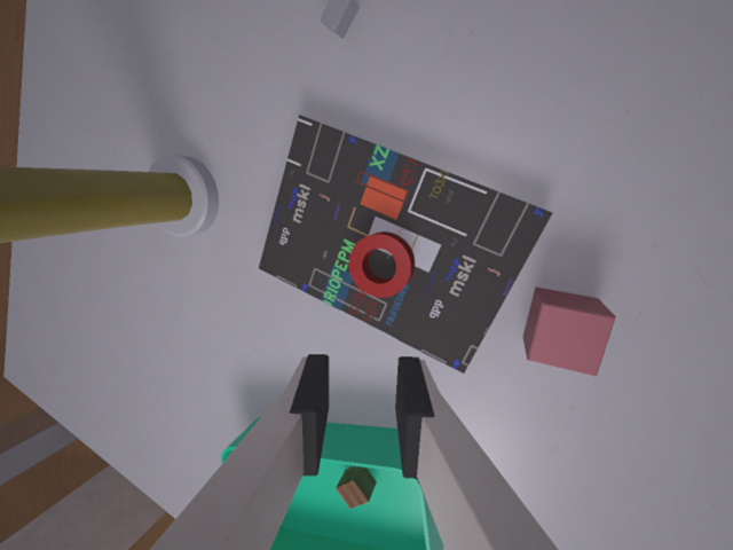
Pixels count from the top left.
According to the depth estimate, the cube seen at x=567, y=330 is 262 millimetres from the camera.
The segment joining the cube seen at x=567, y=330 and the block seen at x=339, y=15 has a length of 310 millimetres.
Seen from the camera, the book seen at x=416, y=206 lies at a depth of 307 millimetres.
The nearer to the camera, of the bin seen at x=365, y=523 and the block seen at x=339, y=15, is the block.
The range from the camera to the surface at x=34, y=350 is 589 millimetres.
